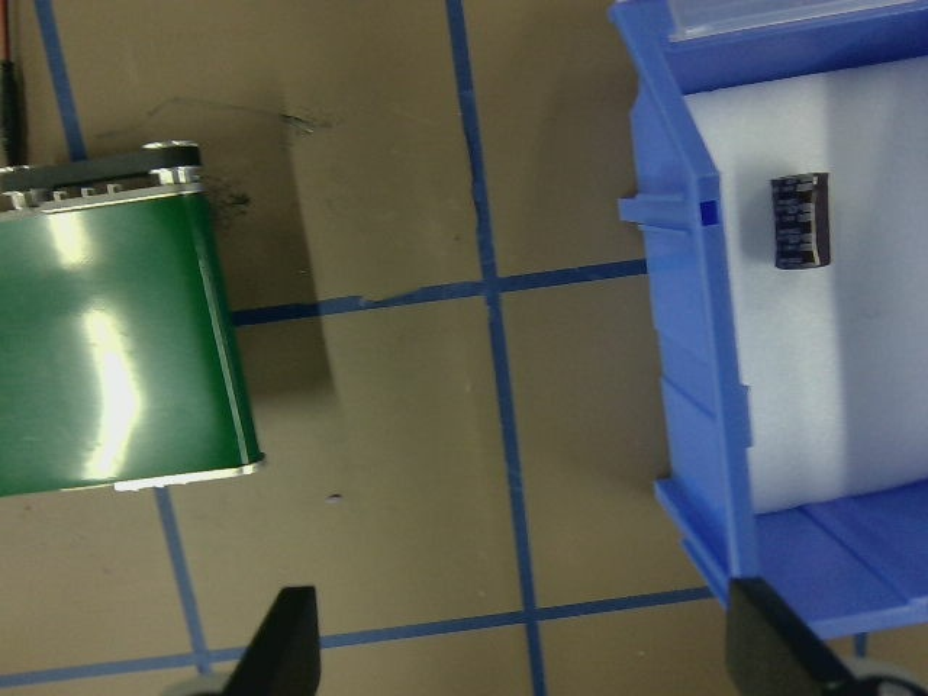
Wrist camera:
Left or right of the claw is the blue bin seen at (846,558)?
Should be right.

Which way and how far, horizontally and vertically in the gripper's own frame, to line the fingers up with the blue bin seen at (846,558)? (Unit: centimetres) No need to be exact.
The in-plane displacement from the gripper axis to the blue bin seen at (846,558) amounts to 21 cm to the right and 9 cm down.

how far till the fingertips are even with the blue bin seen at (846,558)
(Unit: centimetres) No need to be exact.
The blue bin seen at (846,558): 23 cm.

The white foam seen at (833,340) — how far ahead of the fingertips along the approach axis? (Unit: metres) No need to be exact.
Still 0.27 m.

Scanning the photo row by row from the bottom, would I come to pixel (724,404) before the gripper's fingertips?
No.

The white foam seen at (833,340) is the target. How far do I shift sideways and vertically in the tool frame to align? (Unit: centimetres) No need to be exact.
The gripper should go 22 cm to the right and 4 cm up.

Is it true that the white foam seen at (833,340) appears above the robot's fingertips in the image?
Yes.

